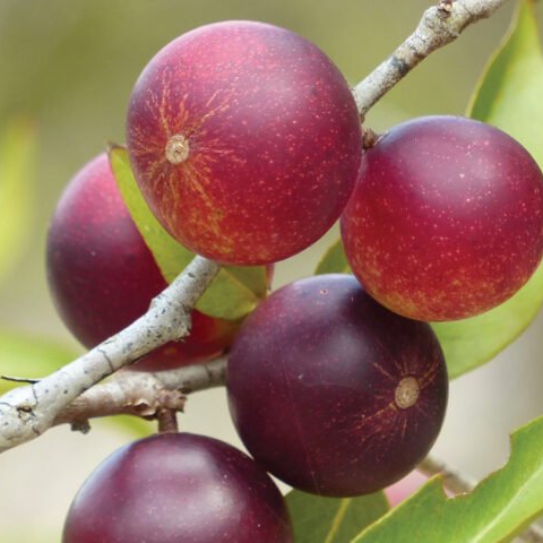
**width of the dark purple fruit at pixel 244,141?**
A grasp on the dark purple fruit at pixel 244,141 requires a jaw opening of about 24 millimetres.

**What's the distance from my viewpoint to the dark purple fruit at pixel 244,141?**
The distance between the lens and the dark purple fruit at pixel 244,141 is 190 millimetres.

